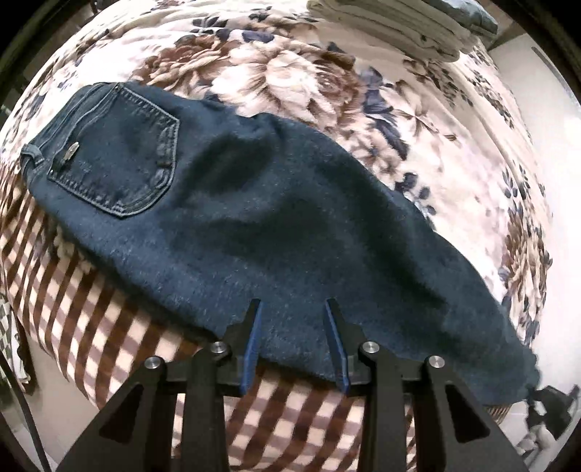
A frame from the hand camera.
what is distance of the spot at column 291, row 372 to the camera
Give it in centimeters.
It's roughly 16.2 cm from the lens.
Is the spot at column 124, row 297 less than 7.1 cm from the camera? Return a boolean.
False
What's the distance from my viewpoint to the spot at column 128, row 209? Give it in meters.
0.149 m from the camera.
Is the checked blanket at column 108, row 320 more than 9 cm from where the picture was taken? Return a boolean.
True
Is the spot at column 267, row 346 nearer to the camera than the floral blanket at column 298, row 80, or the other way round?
The spot at column 267, row 346 is closer.
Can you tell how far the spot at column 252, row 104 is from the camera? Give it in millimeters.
It's about 199 mm away.
